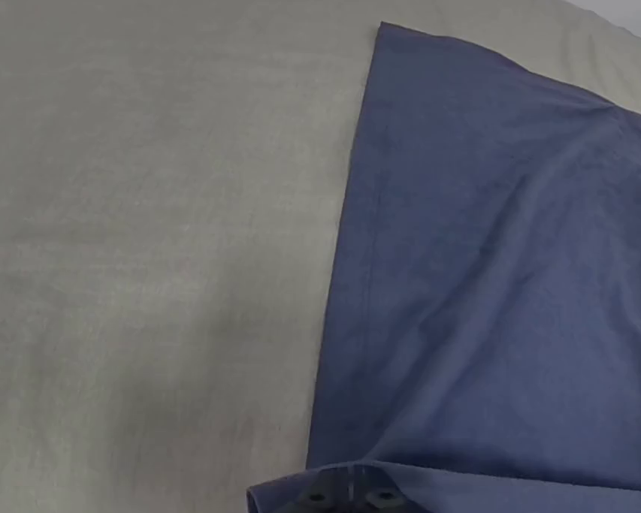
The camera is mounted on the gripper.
<question>how far is point (51, 44) from point (342, 318) in real life</question>
<answer>Around 366mm.</answer>
<question>What's the camera's distance to point (342, 33)?</question>
<answer>Around 371mm.</answer>
<question>Say how far point (394, 298) is from point (367, 181).</question>
<answer>Around 81mm.</answer>
